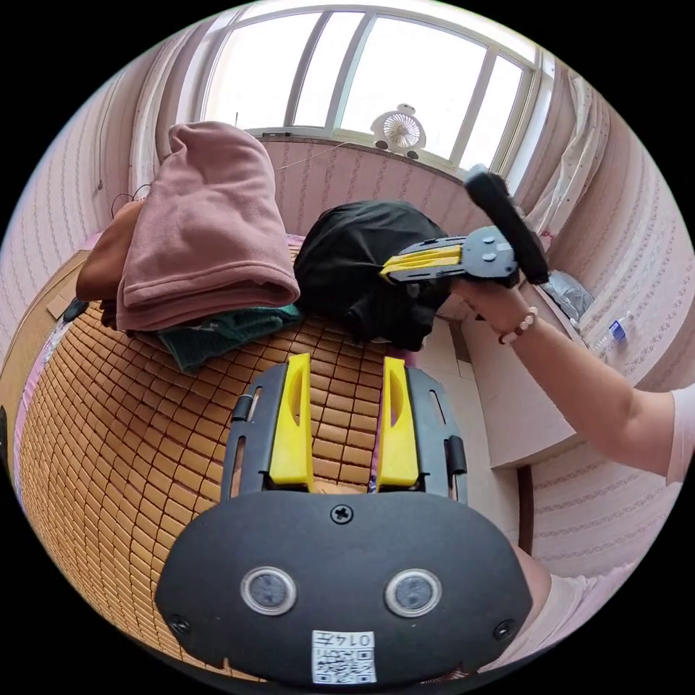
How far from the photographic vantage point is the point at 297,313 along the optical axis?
0.990 ft

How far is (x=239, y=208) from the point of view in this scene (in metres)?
0.157
